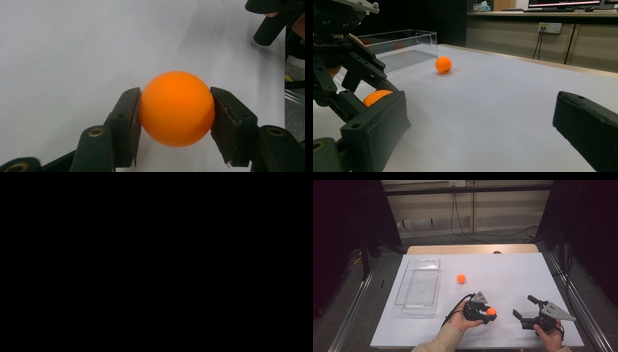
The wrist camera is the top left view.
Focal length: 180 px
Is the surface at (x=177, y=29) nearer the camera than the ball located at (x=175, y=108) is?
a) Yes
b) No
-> b)
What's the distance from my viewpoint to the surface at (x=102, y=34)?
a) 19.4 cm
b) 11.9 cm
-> a)
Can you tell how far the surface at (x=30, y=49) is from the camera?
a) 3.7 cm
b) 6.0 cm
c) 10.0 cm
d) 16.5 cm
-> d)
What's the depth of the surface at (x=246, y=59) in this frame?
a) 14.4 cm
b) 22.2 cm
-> b)
